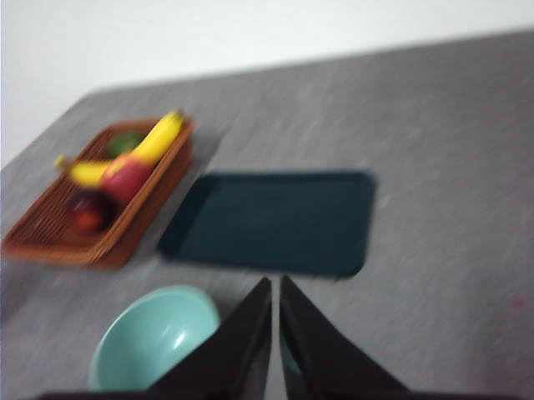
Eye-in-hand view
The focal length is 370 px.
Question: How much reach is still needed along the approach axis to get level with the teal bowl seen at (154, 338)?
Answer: 20.5 cm.

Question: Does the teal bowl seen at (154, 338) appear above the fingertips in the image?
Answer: No.

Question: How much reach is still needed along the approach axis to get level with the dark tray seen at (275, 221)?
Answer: 32.3 cm.

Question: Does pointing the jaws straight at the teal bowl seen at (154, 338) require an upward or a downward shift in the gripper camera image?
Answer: Down.

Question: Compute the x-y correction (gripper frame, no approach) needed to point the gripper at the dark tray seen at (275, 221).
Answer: Right by 0.2 cm; down by 12.3 cm.

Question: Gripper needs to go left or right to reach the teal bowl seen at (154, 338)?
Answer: Left.

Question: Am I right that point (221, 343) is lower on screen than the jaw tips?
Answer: Yes.

